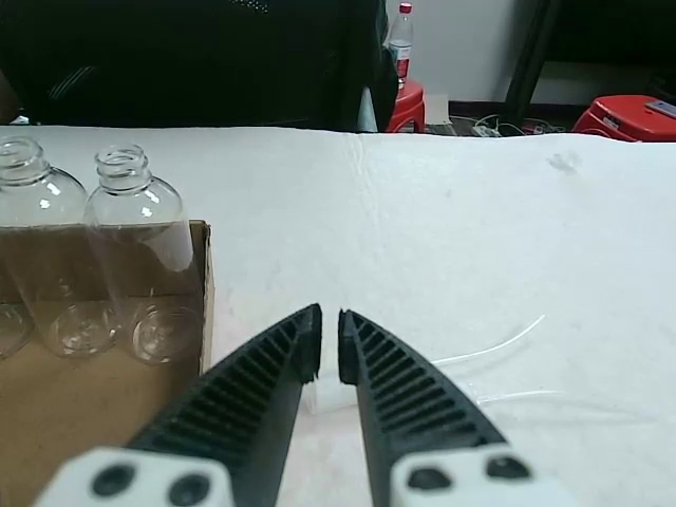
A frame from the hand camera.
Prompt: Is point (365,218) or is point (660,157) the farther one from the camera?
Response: point (660,157)

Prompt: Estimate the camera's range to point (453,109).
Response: 2089 mm

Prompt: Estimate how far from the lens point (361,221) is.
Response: 363 mm

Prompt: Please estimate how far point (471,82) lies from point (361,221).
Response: 1877 mm

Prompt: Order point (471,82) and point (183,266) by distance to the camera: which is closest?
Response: point (183,266)

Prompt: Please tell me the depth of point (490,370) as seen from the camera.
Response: 265 mm

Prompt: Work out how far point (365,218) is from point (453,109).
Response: 1880 mm

